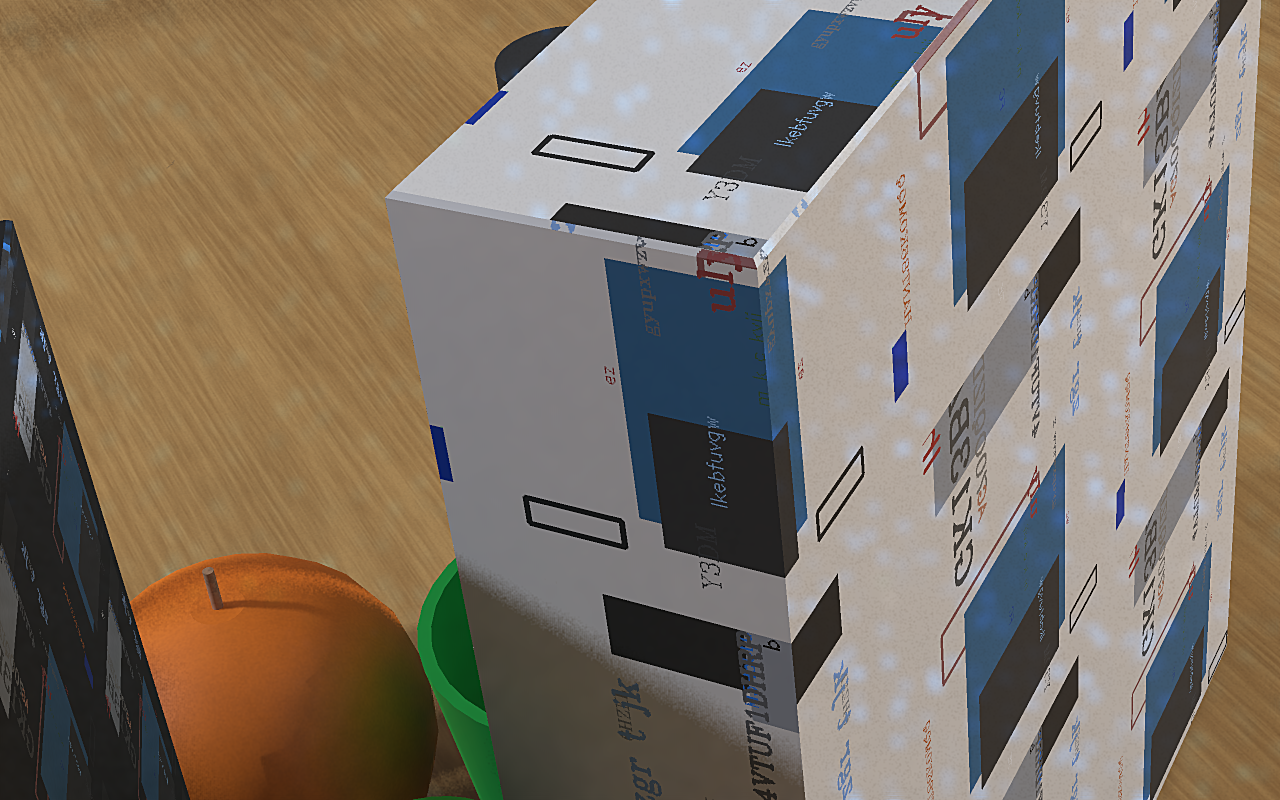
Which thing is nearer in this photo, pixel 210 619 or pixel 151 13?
pixel 210 619

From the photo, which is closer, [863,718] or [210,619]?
[863,718]

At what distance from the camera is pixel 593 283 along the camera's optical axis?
0.956 feet

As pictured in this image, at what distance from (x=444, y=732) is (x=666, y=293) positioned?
1.049 feet

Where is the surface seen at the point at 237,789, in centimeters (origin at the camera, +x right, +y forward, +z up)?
(-8.5, 49.6, -8.2)

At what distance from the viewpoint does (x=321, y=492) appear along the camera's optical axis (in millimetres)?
673

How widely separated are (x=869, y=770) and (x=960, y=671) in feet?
0.125

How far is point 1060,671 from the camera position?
17.36 inches

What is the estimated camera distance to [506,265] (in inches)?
11.68

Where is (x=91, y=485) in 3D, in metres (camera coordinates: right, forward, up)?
(-0.093, 0.398, -0.014)

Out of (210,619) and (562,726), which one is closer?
(562,726)

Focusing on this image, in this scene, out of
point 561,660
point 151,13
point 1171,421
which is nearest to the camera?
point 561,660

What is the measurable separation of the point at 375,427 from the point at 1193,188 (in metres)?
0.306

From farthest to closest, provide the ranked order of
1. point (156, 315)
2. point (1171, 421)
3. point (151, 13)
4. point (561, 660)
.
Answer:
point (151, 13)
point (156, 315)
point (1171, 421)
point (561, 660)

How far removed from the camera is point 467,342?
30.8 centimetres

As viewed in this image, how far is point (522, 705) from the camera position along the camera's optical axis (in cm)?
34.7

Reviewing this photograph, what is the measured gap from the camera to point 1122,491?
45.6 centimetres

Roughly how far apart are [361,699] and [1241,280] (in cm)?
21.3

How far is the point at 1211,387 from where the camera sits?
50.8 centimetres

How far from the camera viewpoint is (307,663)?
0.505 meters

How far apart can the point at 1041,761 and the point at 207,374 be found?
364mm

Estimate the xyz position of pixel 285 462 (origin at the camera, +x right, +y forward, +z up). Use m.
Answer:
(-0.104, 0.687, -0.018)

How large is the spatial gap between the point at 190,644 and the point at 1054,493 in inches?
7.78
